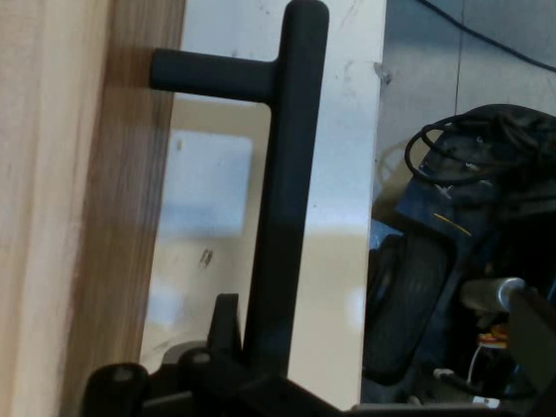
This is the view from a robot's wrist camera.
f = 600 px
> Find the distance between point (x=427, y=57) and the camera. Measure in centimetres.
About 109.7 cm
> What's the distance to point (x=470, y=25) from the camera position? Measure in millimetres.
About 1107 mm
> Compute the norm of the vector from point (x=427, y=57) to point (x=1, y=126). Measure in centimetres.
About 106.2 cm
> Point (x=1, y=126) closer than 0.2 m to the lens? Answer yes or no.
Yes
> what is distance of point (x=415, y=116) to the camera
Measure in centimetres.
About 108.1 cm
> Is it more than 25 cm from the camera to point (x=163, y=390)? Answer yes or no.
No
